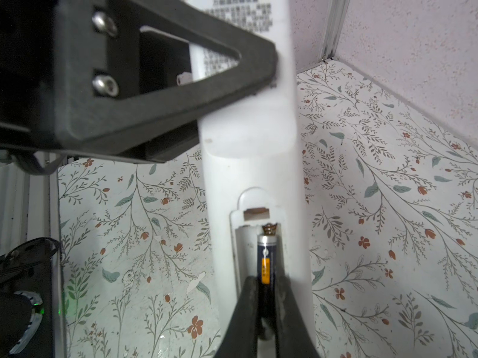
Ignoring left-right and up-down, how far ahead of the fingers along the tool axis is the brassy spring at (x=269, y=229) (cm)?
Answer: 1.0 cm.
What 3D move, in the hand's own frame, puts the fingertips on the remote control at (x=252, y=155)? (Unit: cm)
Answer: 0.5 cm left, 5.5 cm up, 2.0 cm forward.
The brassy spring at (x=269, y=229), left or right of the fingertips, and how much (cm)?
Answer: 0.2 cm right.
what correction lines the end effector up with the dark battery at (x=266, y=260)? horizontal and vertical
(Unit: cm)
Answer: 0.1 cm right, 1.6 cm up.
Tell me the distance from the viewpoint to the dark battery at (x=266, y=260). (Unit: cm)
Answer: 8.8 cm.
